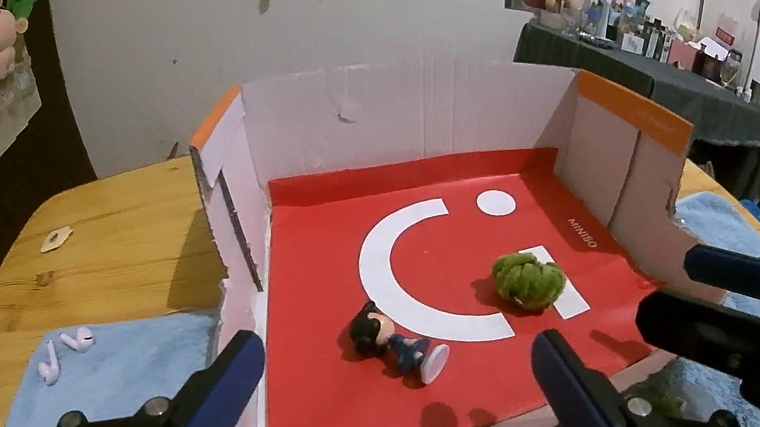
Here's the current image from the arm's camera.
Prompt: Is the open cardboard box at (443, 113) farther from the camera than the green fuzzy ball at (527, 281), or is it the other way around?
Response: The open cardboard box.

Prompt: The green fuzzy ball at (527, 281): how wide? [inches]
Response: 1.2in.

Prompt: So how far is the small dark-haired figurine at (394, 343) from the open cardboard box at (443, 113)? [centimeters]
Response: 18.1cm.

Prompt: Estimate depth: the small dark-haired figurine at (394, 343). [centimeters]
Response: 16.4cm.

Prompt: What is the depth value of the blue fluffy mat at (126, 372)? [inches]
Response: 6.3in.

